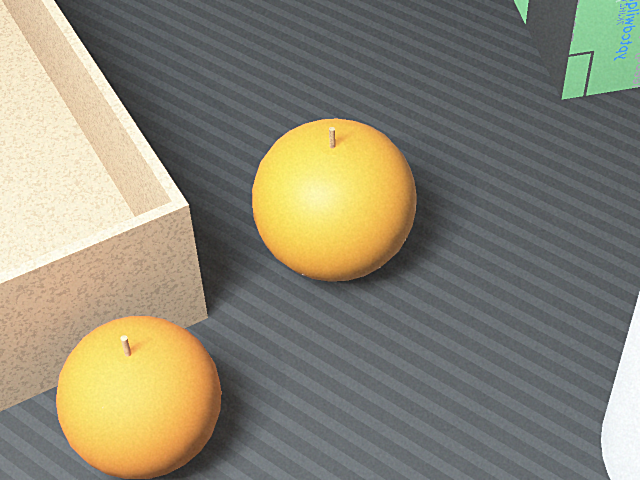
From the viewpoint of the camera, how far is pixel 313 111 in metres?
0.616

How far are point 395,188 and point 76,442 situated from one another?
166 mm

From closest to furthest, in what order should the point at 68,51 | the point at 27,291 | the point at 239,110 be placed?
the point at 27,291 < the point at 68,51 < the point at 239,110

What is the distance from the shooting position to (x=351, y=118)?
61.2cm

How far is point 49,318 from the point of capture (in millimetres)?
480

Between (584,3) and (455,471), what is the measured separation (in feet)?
0.768

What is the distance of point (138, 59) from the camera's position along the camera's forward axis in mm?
646

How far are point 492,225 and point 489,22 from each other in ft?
0.484

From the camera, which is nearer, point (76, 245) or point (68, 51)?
point (76, 245)

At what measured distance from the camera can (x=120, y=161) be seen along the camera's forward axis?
54.5 cm

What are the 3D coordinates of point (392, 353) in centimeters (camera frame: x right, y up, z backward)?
(3.1, -4.9, -51.7)

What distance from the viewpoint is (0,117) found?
0.616m

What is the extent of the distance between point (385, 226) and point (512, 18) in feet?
0.684

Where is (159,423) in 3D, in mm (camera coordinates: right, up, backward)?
(-59, -68, -443)

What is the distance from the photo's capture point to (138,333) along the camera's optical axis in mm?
457

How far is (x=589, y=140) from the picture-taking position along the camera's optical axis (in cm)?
59.7

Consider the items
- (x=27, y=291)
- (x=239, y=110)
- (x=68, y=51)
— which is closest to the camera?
(x=27, y=291)

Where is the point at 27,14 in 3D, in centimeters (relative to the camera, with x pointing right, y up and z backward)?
(-15.0, 11.6, -61.6)

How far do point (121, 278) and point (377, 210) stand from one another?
109 millimetres

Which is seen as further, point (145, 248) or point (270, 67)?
point (270, 67)

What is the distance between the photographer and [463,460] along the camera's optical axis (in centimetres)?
48.3

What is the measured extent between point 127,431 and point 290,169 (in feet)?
0.431
